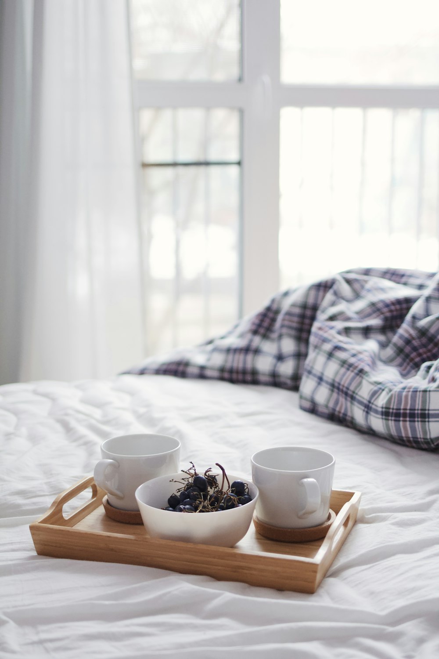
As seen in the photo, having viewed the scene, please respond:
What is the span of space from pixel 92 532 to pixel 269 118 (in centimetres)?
192

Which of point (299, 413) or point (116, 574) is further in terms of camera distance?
point (299, 413)

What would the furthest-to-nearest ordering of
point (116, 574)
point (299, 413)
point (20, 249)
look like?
point (20, 249), point (299, 413), point (116, 574)

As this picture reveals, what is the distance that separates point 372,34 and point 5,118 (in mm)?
1324

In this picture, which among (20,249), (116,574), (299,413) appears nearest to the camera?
(116,574)

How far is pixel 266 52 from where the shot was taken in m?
2.28

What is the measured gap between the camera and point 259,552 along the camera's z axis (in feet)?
2.09

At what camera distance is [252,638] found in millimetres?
552

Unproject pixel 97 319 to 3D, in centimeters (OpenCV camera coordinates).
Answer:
(-42, -4, 223)

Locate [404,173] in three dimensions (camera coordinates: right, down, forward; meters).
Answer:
(0.70, -0.59, 2.43)

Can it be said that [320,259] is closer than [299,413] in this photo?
No

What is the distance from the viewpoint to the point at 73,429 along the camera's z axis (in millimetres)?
1160

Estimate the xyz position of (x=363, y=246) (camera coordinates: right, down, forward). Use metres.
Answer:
(0.56, -0.32, 2.48)

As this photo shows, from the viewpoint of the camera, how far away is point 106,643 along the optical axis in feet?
1.80

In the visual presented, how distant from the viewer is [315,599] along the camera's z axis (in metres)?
0.61

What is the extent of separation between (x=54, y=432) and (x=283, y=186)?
1.55m

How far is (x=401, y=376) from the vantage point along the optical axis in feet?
4.11

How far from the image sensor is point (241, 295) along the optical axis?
2482mm

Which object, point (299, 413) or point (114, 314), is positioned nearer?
point (299, 413)

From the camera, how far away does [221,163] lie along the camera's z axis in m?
2.37

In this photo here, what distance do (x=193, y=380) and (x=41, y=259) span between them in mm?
855

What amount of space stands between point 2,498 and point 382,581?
1.64ft

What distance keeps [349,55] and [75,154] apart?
1.05 metres
